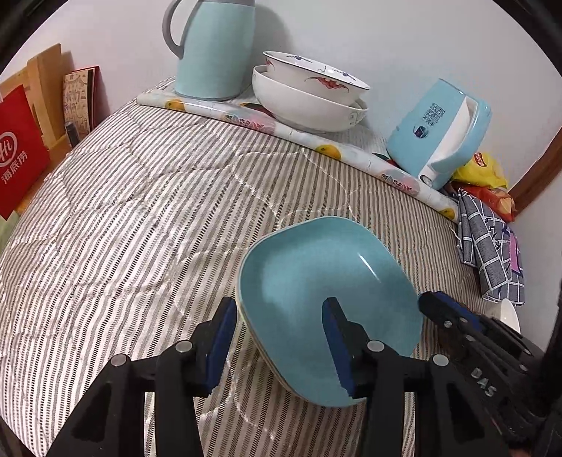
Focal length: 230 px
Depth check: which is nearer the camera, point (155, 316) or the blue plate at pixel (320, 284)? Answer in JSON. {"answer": "point (155, 316)"}
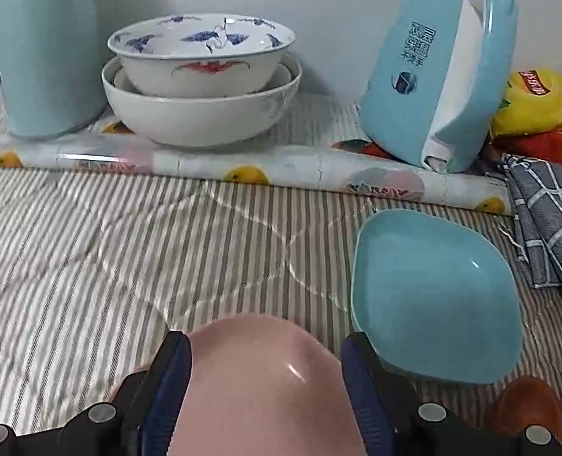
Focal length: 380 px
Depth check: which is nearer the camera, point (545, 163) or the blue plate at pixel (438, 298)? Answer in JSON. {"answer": "blue plate at pixel (438, 298)"}
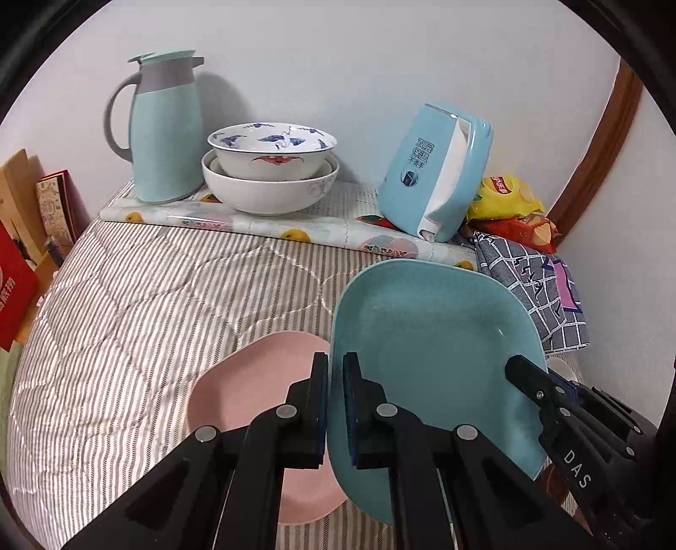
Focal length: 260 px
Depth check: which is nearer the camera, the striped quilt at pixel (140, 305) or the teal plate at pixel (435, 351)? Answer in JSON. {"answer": "teal plate"}
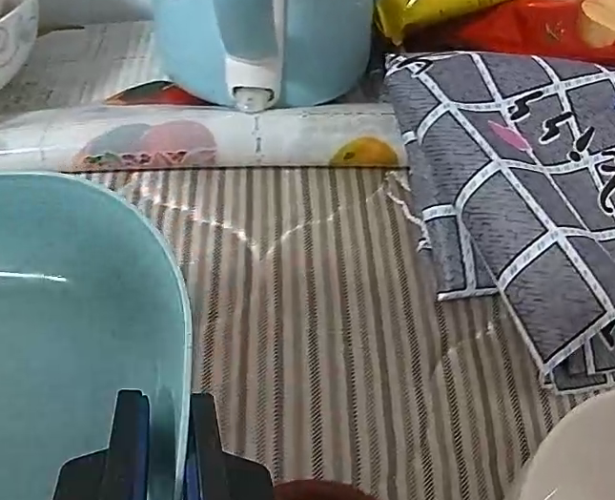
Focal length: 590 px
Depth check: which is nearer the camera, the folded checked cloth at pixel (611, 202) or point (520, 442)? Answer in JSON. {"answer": "point (520, 442)"}
